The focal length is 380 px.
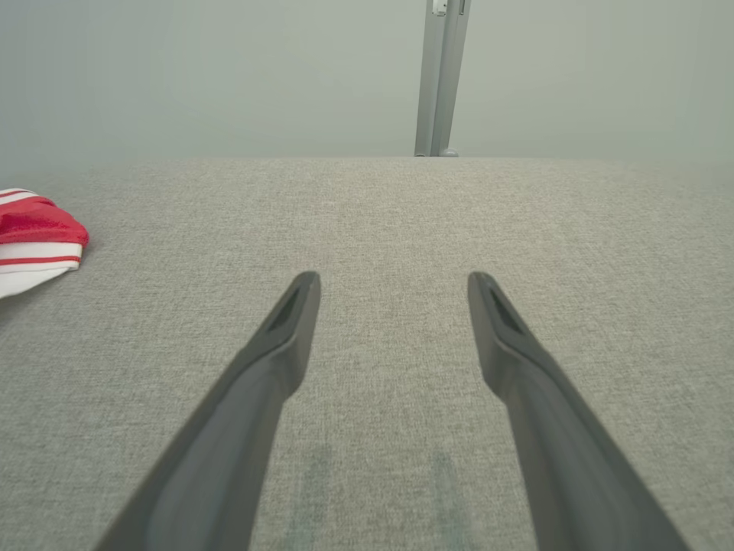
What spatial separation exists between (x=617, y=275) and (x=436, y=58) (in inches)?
20.42

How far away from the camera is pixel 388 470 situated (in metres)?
0.14

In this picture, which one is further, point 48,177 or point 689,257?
point 48,177

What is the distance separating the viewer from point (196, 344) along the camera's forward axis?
18.6 centimetres

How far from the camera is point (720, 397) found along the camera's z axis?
0.16 metres

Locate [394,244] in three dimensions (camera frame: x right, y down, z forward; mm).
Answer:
(19, -21, 246)

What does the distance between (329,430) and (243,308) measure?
0.08m

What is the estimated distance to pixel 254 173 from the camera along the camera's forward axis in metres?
0.34

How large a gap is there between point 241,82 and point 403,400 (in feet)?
1.99

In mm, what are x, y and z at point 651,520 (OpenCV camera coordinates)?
(40, 34, 49)

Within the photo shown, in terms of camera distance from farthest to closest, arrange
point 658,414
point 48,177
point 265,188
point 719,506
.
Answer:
point 48,177, point 265,188, point 658,414, point 719,506

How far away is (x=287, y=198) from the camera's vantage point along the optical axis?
0.29 meters

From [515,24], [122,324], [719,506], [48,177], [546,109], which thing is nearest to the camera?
[719,506]

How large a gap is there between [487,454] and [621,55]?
76.4 centimetres

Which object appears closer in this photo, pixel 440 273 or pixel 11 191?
pixel 440 273

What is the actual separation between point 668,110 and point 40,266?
961mm

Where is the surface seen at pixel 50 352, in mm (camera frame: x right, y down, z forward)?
(-155, 38, 183)

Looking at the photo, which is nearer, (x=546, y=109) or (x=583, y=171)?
(x=583, y=171)

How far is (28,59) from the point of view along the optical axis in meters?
0.55

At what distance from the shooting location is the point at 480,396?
16.5 centimetres

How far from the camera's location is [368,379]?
17.2 cm

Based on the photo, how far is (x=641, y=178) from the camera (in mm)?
346

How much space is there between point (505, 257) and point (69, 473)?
0.784 ft
